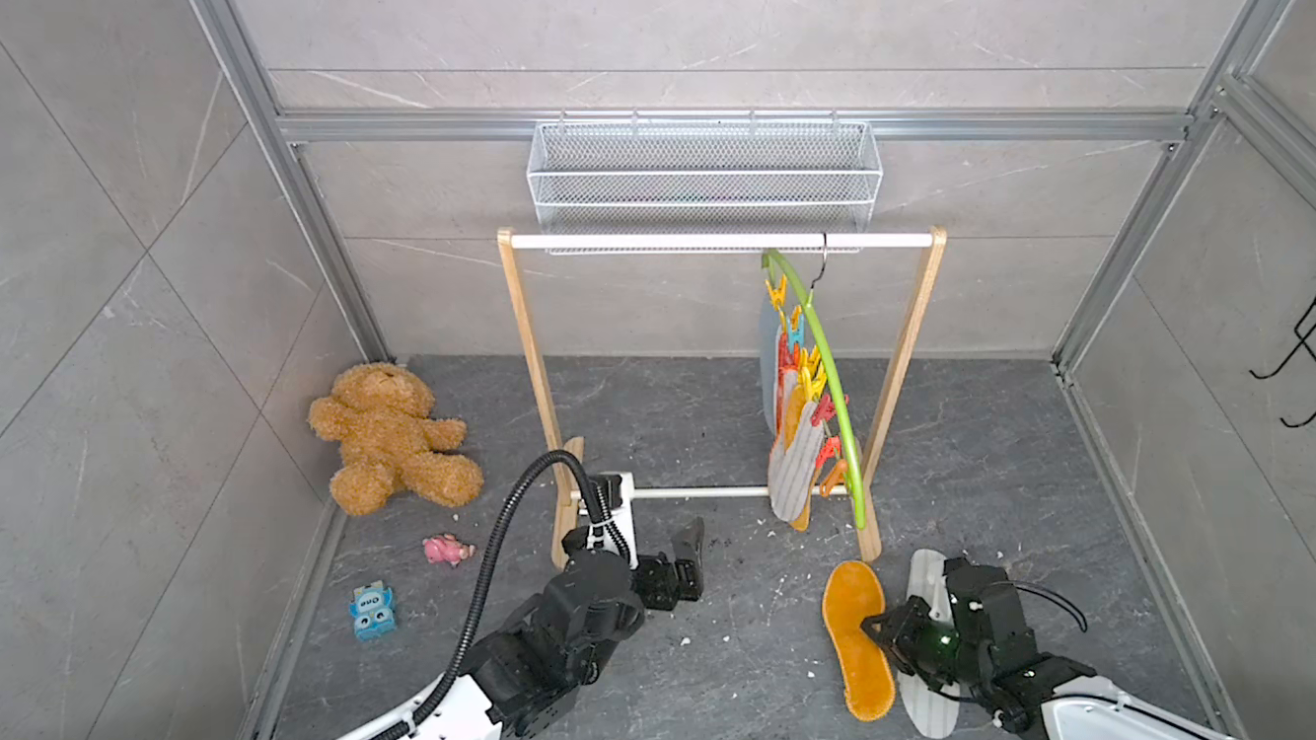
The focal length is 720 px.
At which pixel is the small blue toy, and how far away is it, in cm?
(374, 604), 92.8 cm
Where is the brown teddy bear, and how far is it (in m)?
(401, 447), 1.025 m
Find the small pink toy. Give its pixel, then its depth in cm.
(444, 549), 96.5 cm
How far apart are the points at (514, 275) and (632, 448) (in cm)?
44.1
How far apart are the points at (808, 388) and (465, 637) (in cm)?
46.4
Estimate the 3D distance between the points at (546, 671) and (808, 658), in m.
0.418
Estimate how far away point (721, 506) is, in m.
1.046
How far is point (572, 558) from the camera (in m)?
0.592
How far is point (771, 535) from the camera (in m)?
1.017
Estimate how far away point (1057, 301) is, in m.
1.183
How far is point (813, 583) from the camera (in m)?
0.965
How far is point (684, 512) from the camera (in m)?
1.039
